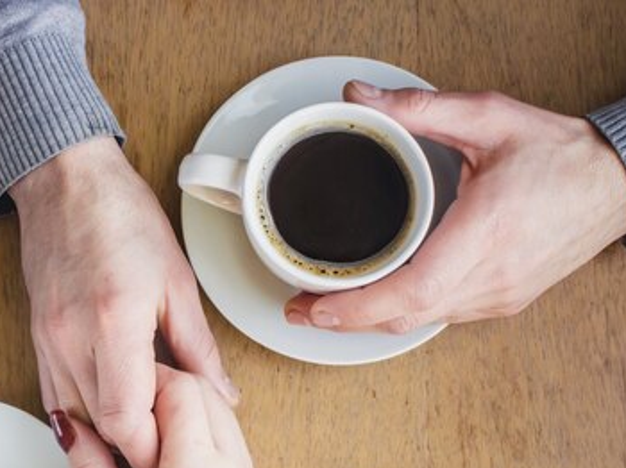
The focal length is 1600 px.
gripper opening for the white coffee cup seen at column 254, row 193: 8 cm
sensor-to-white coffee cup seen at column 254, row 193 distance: 71 cm
